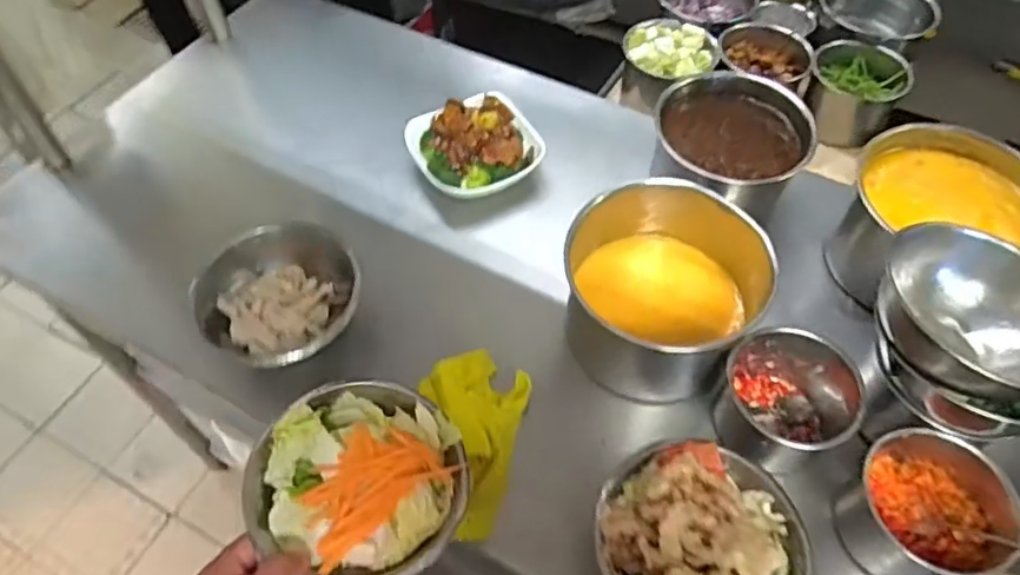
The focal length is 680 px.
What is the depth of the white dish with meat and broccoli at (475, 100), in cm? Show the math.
Edge pixels: (418, 168), (533, 126)
True size ≈ 15.4 cm
Apparent size = √((533 - 418)² + (168 - 126)²) = 122 px
Depth = focal length · true size / apparent size = 680 · 15.4 / 122 = 85.8 cm
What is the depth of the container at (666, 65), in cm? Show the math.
Edge pixels: (623, 63), (717, 63)
True size ≈ 14.6 cm
Apparent size = 717 - 623 = 94 px
Depth = focal length · true size / apparent size = 680 · 14.6 / 94 = 105.6 cm
